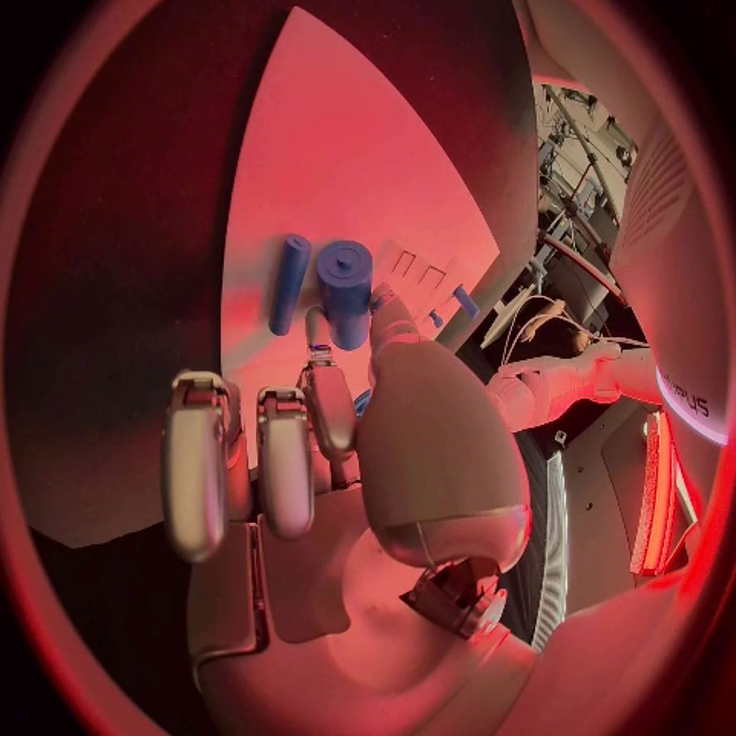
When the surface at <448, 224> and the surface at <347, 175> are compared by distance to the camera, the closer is the surface at <347, 175>.
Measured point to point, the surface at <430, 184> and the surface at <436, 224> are 1.5 inches apart.
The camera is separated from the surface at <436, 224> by 6.3 inches.
